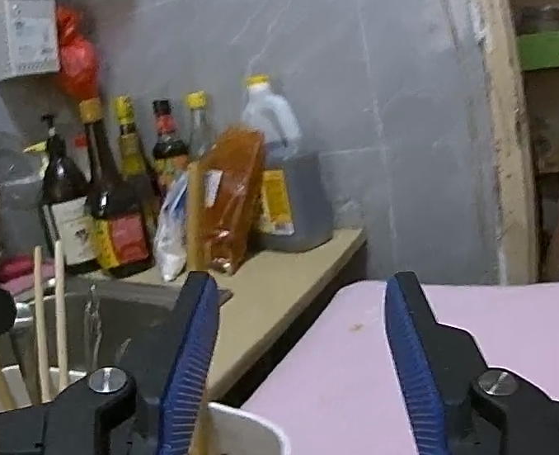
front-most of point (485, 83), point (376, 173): point (485, 83)
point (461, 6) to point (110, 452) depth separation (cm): 54
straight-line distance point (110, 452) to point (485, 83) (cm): 68
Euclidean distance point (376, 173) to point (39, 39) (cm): 61
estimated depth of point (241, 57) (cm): 77
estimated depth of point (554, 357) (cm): 35
